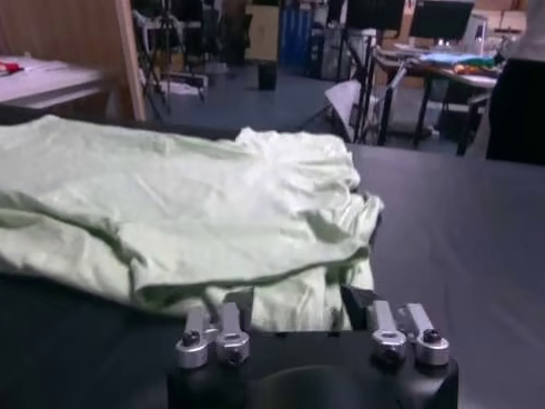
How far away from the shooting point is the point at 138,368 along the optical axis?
0.214m

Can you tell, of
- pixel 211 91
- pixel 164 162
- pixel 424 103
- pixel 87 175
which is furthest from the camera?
pixel 211 91

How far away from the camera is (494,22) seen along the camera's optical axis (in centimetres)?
581.7

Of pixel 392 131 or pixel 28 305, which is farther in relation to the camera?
pixel 392 131

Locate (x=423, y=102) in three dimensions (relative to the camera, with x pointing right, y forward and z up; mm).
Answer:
(1364, 3264, 915)

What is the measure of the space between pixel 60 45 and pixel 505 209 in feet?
5.341

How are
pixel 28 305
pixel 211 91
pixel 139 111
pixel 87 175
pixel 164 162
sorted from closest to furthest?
pixel 28 305 < pixel 87 175 < pixel 164 162 < pixel 139 111 < pixel 211 91

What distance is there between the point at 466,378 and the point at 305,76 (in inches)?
260.60

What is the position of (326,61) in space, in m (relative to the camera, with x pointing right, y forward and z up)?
(0.910, 6.082, 2.369)

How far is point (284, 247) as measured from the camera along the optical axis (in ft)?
0.983

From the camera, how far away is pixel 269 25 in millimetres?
7575

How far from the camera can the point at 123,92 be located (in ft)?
4.161

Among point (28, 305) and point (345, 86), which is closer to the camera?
point (28, 305)

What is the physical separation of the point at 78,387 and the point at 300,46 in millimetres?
8119

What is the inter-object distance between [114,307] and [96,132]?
380mm

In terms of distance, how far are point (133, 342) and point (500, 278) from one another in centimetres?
28.8

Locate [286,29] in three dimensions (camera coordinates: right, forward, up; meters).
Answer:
(0.306, 7.596, 3.616)

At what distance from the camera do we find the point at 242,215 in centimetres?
35.6

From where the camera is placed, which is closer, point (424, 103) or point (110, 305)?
point (110, 305)

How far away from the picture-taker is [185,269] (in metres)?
0.270

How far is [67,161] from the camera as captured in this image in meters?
0.461

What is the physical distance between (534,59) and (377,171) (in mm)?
534

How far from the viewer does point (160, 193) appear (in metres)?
0.385
